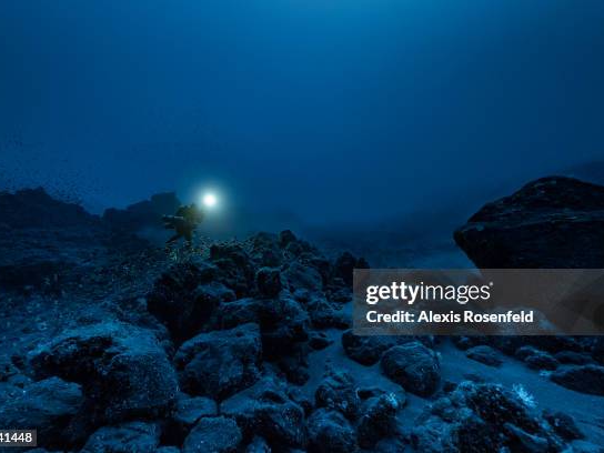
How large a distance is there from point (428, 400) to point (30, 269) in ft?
60.4

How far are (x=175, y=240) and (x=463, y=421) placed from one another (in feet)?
47.3

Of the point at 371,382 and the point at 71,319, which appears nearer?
the point at 371,382

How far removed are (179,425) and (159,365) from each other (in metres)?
0.70

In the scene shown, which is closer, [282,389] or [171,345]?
[282,389]

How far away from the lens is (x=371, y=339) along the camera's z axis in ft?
19.4

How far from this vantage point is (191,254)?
1321 centimetres

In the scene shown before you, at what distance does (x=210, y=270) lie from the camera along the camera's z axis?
7.13 meters

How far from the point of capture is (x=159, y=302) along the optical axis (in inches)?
247

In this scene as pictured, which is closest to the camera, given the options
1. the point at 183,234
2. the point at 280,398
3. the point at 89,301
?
the point at 280,398

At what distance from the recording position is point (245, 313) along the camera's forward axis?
540 centimetres

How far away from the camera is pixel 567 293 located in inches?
251

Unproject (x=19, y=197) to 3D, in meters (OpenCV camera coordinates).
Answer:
(-27.30, -2.79, 25.02)

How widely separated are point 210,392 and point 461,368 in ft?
15.6

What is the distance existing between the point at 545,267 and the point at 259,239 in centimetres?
1283

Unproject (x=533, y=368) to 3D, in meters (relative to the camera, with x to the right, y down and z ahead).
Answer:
(4.51, 2.78, 5.48)

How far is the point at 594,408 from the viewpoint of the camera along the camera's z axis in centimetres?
423

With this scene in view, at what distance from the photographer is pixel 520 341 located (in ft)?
20.6

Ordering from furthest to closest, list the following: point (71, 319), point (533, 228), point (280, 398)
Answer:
point (71, 319)
point (533, 228)
point (280, 398)

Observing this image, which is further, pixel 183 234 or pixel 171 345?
pixel 183 234

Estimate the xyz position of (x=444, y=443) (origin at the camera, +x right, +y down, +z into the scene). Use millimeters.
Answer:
(1421, 2183, 2772)

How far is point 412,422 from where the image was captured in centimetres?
378

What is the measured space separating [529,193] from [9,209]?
117 ft
